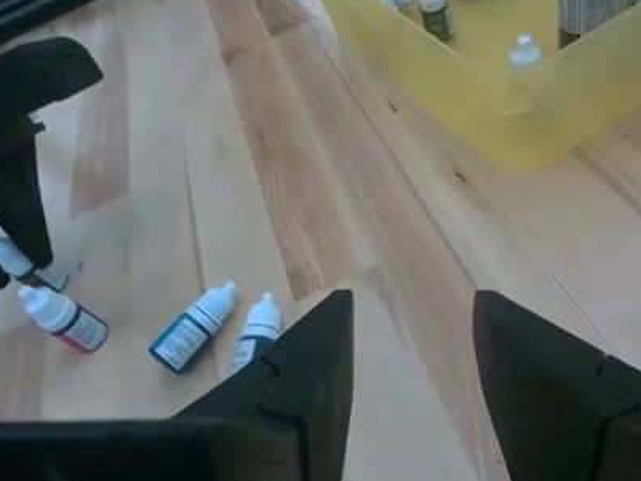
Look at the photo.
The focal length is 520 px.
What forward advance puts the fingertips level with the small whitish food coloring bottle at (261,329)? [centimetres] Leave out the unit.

10

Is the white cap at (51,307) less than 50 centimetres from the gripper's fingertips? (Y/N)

Y

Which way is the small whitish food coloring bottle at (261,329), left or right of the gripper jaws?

left

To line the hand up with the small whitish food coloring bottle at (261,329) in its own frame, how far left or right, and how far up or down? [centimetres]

left by 6 and down by 7

